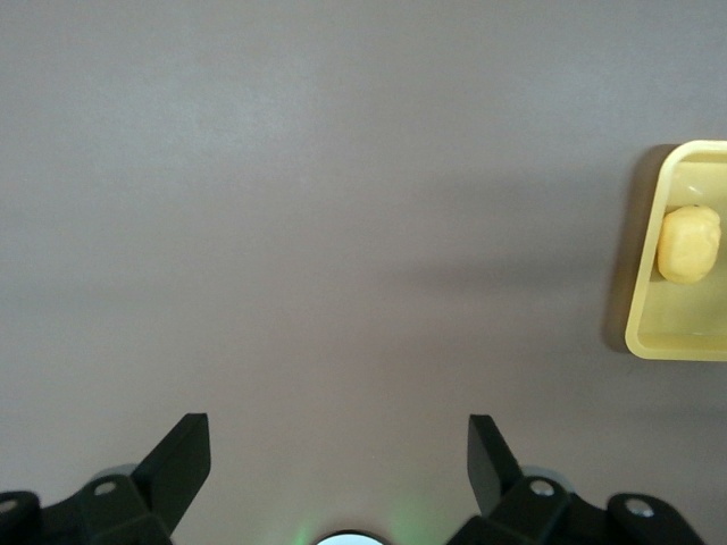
nearer item, point (218,459) vs point (315,196):
point (315,196)
distance camera to point (577,143):
49.7 centimetres
point (187,117) depth from viewpoint:
49.9 centimetres
distance point (187,117) to point (701,309):
66.4 centimetres
